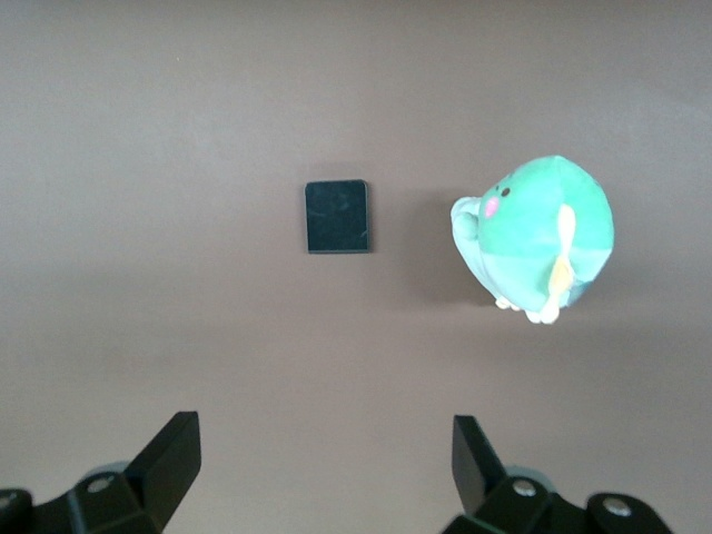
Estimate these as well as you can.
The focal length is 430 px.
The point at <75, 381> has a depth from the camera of fifty-eight centimetres.
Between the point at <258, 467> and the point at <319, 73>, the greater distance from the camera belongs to the point at <258, 467>.
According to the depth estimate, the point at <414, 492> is fifty-five centimetres from the camera.
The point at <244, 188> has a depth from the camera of fifty-two centimetres.
